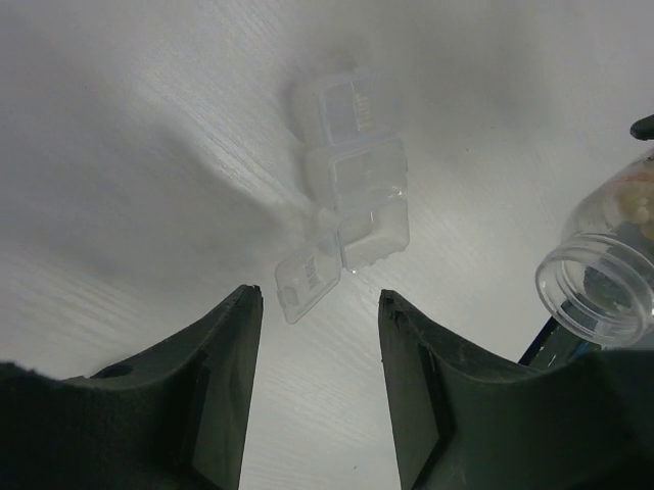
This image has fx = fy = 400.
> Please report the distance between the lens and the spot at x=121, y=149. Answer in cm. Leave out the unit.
14.4
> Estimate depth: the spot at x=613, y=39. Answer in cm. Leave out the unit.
26.2
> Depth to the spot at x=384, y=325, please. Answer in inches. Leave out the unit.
5.3
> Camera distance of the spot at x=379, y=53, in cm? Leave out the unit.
18.2
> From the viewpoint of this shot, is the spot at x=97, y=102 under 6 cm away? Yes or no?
no
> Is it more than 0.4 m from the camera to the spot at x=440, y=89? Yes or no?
no
